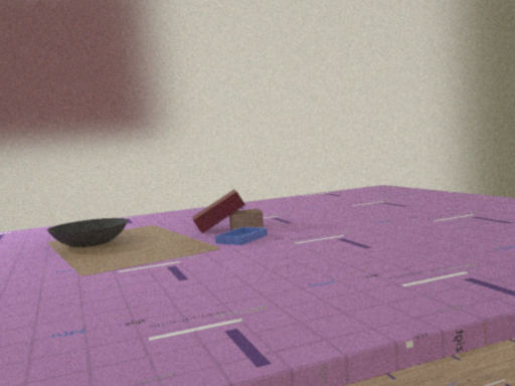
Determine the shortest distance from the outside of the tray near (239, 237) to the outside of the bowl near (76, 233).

0.216 m

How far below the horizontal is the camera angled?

6 deg

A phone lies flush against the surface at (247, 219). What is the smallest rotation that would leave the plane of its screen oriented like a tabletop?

89 deg

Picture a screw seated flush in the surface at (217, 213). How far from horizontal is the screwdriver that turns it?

0 deg

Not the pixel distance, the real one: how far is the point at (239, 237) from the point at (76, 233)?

0.333 m

